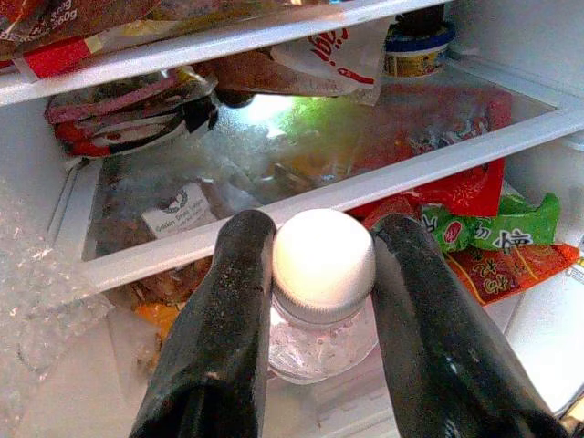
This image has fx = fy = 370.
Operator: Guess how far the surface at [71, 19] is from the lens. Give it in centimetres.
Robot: 12 centimetres
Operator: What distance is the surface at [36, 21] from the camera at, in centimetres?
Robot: 11 centimetres
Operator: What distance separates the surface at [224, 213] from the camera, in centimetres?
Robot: 28 centimetres
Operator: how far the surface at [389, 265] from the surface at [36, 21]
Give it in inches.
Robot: 5 inches
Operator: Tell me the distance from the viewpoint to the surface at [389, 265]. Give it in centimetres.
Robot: 8 centimetres
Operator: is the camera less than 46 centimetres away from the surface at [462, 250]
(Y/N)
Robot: Y
